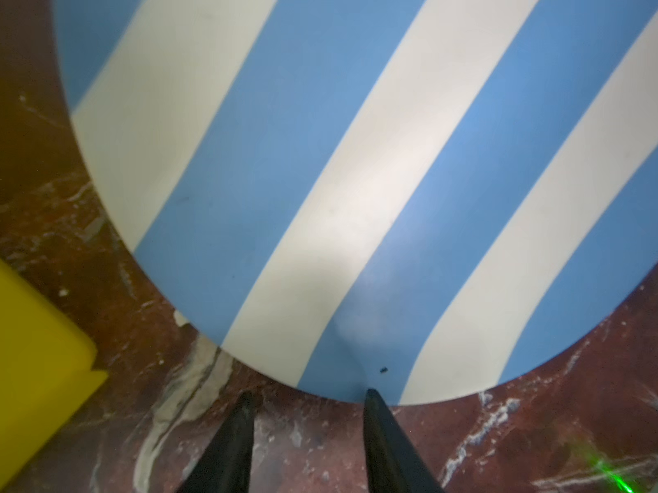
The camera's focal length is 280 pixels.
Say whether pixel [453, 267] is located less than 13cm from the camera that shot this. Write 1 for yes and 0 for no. 1
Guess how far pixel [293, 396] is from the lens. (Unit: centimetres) 10.2cm
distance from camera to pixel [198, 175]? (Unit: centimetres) 8.5cm
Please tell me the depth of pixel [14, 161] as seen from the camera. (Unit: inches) 3.1in
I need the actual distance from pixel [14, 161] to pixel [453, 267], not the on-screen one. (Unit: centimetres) 14.6cm
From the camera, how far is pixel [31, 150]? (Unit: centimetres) 7.8cm
